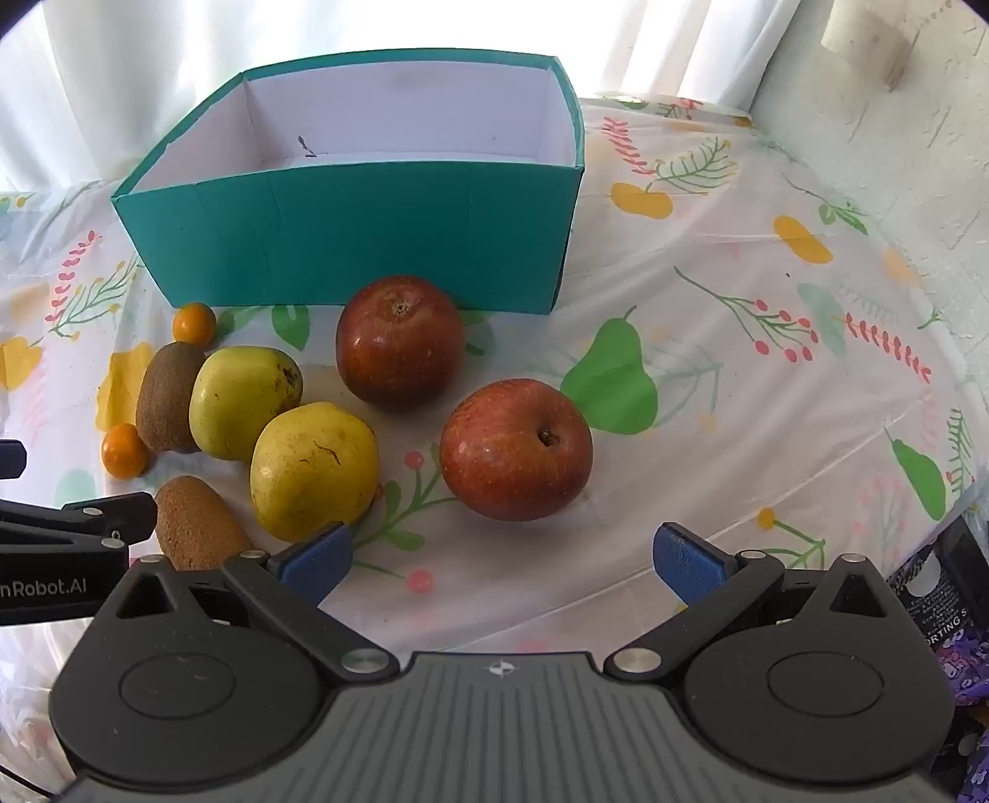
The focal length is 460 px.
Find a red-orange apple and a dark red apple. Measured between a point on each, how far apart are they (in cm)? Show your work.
Red-orange apple: pixel (516, 448), depth ~ 18.5 cm
Dark red apple: pixel (400, 338), depth ~ 21.0 cm
Gap in the image plane ~ 7.2 cm
Depth gap = 21.0 - 18.5 = 2.5 cm
Total distance = sqrt(gap in the image plane**2 + depth gap**2) = sqrt(7.2**2 + 2.5**2) = 7.6 cm
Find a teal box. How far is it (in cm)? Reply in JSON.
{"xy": [353, 228], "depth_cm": 22.7}
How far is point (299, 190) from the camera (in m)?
0.200
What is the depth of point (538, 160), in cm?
38.3
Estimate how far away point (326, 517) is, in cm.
18.1
